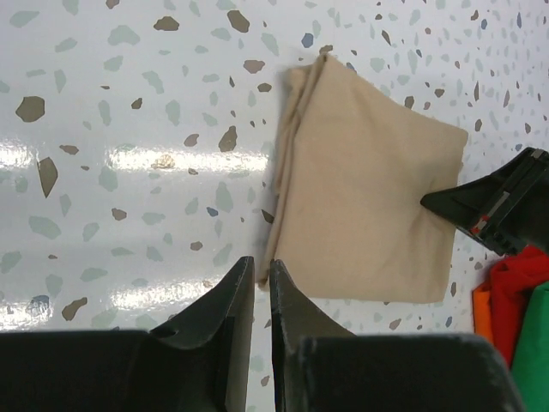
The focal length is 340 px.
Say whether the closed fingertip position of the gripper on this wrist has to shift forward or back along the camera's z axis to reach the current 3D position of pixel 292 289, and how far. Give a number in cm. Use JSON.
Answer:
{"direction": "back", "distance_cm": 4.5}

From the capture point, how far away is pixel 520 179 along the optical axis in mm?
308

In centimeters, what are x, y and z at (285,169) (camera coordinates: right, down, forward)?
(0.5, -3.6, 30.8)

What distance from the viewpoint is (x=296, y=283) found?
0.325 metres

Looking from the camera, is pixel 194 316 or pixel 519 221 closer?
pixel 194 316

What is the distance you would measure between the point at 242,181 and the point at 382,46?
0.729 ft

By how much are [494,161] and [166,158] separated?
1.508 feet

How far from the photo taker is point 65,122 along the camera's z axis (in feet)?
0.760

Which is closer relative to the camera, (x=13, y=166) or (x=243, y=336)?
(x=243, y=336)

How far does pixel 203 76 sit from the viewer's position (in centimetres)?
27.5

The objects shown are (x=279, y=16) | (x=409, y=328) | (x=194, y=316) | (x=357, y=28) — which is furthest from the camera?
(x=409, y=328)

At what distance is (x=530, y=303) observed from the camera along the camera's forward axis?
43.6cm

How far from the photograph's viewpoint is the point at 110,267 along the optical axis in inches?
9.92

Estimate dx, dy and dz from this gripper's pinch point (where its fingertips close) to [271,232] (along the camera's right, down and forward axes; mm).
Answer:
(0, -3, 161)

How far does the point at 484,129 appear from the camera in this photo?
46.5cm

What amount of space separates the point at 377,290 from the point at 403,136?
17.5 cm

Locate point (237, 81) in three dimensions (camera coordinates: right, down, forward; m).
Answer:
(-0.037, -0.111, 0.289)

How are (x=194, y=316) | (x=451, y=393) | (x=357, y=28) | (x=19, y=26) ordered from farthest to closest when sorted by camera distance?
(x=357, y=28), (x=19, y=26), (x=194, y=316), (x=451, y=393)

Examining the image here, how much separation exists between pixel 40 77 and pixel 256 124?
16.1cm

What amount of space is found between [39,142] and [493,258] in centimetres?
57.3

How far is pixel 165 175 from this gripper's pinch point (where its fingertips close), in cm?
15.3

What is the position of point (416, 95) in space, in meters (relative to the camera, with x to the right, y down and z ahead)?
(0.163, -0.135, 0.396)

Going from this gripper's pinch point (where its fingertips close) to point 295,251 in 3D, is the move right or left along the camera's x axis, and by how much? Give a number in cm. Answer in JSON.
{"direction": "right", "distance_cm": 2.3}

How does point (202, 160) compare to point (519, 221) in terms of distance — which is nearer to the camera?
point (202, 160)

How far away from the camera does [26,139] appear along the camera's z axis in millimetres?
222

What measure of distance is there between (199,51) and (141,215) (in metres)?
0.141

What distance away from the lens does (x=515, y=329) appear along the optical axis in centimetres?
45.1
